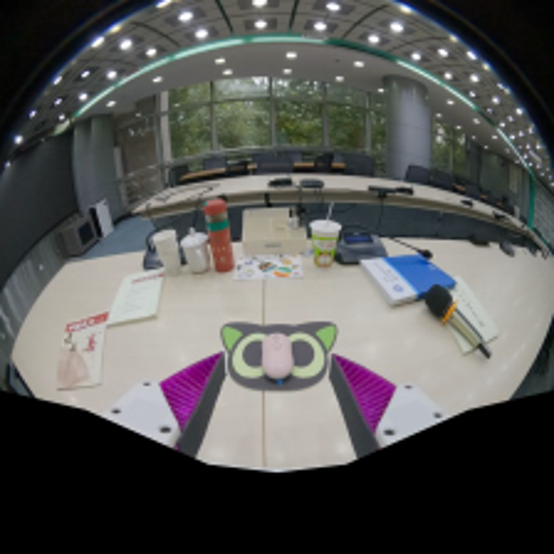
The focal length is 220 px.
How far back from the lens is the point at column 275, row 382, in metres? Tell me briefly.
From the lens, the point at column 275, row 382 is about 0.361 metres away.
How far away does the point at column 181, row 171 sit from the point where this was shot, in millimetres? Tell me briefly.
Measured from the camera, the point at column 181, row 171 is 4044 millimetres away.
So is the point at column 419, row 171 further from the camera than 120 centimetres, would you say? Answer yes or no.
yes
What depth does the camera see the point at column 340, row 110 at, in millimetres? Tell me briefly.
The distance from the camera to the point at column 340, row 110 is 3994 millimetres.
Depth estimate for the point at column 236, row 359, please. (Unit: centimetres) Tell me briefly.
The z-distance from the camera to the point at column 236, row 359 is 40.4 centimetres.
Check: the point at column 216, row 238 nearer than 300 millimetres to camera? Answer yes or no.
no
